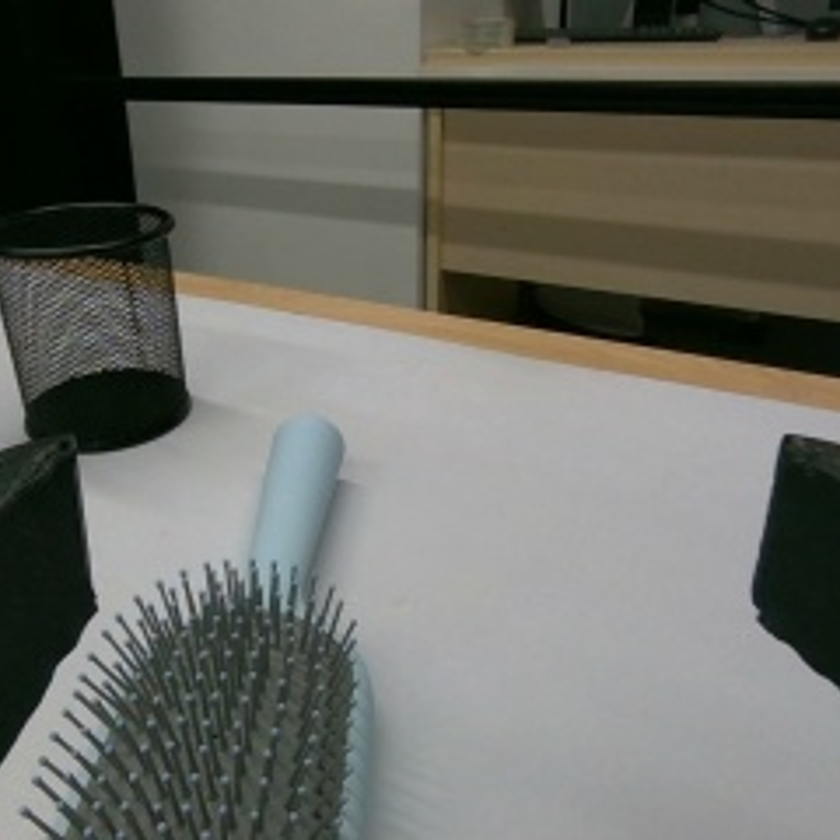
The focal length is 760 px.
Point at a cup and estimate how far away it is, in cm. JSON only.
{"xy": [78, 253], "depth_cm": 31.4}
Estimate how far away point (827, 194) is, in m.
1.197
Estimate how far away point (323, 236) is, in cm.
166.5
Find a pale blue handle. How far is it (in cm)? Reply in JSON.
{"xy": [306, 463], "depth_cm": 30.3}
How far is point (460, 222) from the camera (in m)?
1.538
